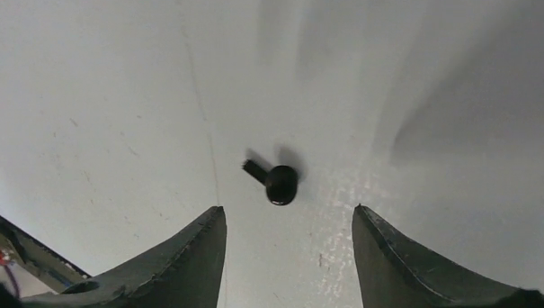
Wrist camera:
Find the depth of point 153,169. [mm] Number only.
246
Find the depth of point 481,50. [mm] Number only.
112
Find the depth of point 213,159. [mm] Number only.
208
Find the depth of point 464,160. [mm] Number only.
132
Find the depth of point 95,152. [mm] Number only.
274
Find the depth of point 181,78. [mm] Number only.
188
